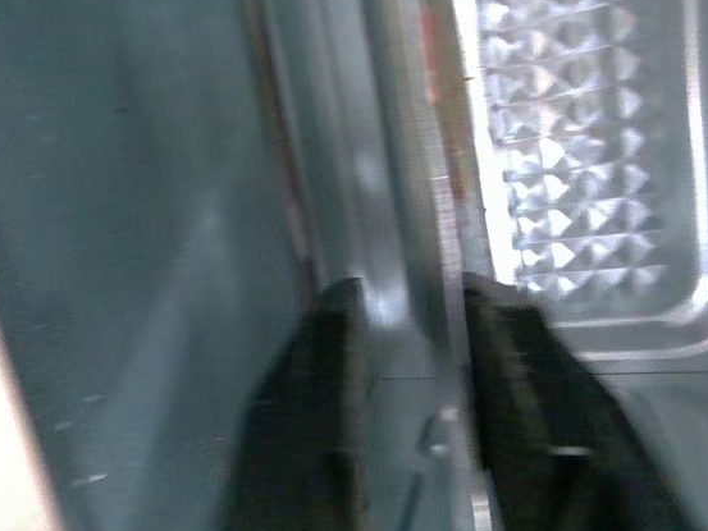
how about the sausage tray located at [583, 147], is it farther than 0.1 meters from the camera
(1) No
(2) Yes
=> 2
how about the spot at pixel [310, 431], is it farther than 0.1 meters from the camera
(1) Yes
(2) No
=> 2
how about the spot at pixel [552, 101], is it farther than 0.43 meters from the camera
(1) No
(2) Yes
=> 1
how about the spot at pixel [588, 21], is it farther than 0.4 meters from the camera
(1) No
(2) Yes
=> 1
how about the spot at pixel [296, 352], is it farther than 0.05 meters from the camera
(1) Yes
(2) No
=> 1
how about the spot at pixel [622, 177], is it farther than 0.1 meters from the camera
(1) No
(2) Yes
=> 2
